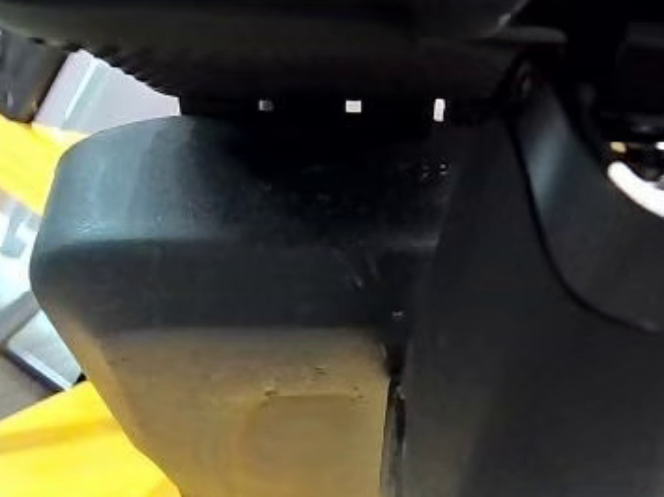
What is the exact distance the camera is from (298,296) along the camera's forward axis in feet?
0.296

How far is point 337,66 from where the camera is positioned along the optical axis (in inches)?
2.84

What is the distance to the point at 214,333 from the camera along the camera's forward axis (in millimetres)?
94

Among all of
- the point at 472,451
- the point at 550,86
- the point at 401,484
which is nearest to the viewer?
the point at 550,86

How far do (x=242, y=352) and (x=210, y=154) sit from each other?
3.4 cm

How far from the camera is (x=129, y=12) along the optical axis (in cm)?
5.9

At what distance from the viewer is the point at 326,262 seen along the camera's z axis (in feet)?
0.290

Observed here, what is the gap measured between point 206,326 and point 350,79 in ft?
0.149

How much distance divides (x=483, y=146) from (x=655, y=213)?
2.2 cm

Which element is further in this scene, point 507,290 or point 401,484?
point 401,484

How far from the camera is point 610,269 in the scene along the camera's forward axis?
60mm

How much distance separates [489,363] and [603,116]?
0.034 m

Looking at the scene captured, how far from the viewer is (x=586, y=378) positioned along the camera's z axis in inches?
2.69

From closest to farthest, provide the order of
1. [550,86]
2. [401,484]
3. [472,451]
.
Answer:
[550,86], [472,451], [401,484]

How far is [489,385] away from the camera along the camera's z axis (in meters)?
0.076

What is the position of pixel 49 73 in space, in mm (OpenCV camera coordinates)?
(-242, -151, 484)

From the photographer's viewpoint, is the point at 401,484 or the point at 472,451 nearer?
the point at 472,451

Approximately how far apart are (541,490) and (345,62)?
2.59 inches

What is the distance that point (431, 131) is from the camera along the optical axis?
0.308ft

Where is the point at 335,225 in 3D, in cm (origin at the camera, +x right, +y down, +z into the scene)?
(0.1, -0.4, 8.9)

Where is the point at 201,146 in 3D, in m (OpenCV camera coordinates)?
(-0.023, -0.018, 0.097)

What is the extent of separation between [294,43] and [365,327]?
0.156 ft

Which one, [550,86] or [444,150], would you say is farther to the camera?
[444,150]
